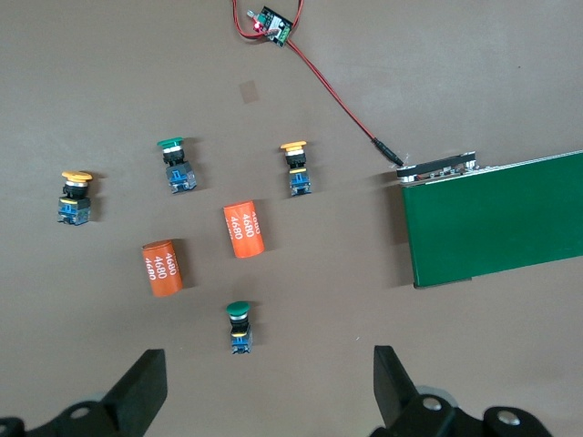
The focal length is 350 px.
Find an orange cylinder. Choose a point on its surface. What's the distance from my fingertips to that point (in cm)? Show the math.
Where the fingertips would meet: at (272, 355), depth ≈ 16.4 cm
Orange cylinder: at (246, 237), depth ≈ 52.5 cm
Forward = object depth - fingertip depth = 52.5 - 16.4 = 36.1 cm
Right of the fingertips ≈ -6.1 cm
Down from the fingertips ≈ -4.0 cm
Total distance = √(forward² + right² + down²) = √(36.1² + (-6.1)² + (-4.0)²) = 36.8 cm
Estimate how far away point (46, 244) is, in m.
0.570
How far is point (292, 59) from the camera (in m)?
0.518
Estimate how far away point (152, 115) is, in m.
0.533
